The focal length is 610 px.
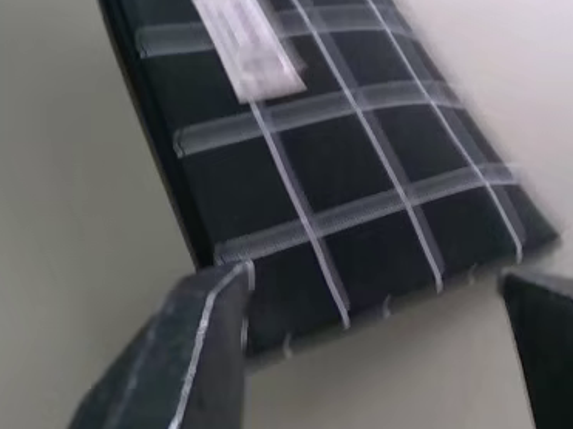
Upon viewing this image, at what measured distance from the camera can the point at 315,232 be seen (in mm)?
178

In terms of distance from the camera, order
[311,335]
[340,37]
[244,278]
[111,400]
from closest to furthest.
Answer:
1. [111,400]
2. [244,278]
3. [311,335]
4. [340,37]

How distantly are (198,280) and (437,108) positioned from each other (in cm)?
16.2

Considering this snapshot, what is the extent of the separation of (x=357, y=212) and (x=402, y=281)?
25mm

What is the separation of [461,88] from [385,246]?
9.1 centimetres

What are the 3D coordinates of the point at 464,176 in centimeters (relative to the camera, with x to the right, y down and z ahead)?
(6.1, -1.3, 20.7)

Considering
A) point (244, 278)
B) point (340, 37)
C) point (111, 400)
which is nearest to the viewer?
point (111, 400)

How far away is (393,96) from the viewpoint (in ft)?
0.71

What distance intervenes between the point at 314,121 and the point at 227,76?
0.03 meters

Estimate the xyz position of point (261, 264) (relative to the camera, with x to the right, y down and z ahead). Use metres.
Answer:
(-0.006, 0.014, 0.167)

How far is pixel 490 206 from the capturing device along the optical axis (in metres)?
0.20

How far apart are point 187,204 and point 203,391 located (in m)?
0.11

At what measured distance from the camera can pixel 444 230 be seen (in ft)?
0.63

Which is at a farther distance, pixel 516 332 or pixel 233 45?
pixel 233 45

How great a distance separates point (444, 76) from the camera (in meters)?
0.24

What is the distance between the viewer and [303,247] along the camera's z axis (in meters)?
0.17

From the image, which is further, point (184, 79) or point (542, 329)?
point (184, 79)

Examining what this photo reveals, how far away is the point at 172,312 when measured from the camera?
0.247ft

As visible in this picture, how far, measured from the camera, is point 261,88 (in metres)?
0.20

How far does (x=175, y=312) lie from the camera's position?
2.96 inches

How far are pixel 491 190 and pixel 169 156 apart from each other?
0.11 metres

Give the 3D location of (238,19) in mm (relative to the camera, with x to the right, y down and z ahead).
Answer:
(-16, -68, 214)

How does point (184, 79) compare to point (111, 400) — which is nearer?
point (111, 400)
